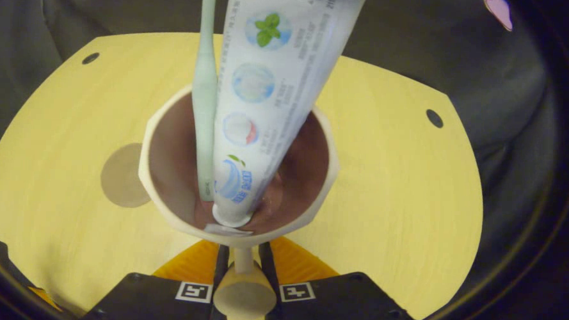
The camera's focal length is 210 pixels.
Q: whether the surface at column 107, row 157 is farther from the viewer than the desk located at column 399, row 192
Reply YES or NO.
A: NO
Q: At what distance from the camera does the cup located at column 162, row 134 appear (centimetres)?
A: 7.4
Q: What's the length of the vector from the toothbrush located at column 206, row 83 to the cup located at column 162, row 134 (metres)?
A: 0.031
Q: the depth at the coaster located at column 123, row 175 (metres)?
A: 0.179
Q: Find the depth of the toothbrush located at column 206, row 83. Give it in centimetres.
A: 7.2
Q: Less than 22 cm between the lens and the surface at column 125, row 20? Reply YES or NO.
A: NO
